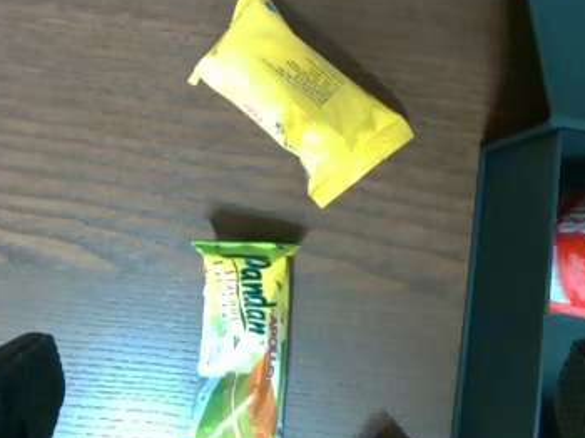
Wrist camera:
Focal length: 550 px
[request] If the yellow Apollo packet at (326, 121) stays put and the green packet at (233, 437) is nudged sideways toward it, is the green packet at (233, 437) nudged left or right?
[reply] right
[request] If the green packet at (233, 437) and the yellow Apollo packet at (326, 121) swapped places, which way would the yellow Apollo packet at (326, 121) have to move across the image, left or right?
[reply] left
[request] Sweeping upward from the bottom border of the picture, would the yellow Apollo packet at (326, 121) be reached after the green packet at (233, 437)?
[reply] yes
